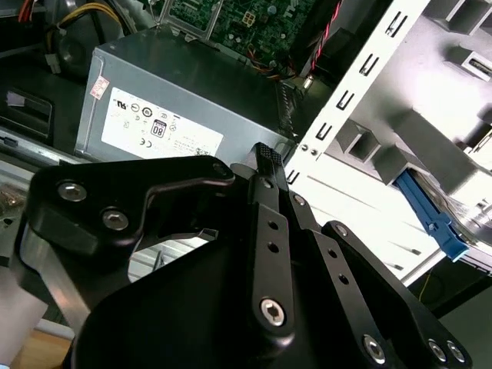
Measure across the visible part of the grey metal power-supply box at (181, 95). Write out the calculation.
Actual span ≈ 15.0 cm
Edge pixels: (85, 93), (276, 98)
Span in the image = sqrt((276 - 85)^2 + (98 - 93)^2) = 191 px
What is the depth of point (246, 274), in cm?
7.2
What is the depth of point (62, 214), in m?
0.07
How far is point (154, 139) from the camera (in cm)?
21.3
